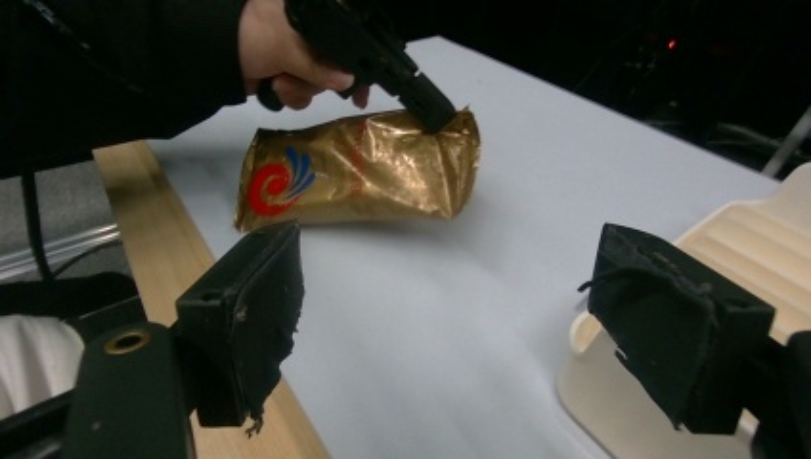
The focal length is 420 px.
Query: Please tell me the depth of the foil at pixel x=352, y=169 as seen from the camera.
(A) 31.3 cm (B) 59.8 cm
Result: A
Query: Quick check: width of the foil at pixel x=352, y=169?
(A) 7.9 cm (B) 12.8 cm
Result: A
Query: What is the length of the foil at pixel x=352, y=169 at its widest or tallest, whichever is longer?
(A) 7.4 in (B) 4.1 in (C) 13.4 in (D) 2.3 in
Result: A
